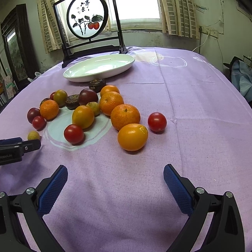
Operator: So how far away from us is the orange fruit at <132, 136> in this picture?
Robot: around 141 mm
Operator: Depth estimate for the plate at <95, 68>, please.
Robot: around 420 mm
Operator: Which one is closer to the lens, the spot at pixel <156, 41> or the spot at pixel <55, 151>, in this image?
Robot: the spot at pixel <55, 151>
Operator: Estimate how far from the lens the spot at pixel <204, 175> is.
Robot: around 118 mm
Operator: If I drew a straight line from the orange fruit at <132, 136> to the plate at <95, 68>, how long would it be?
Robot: around 389 mm
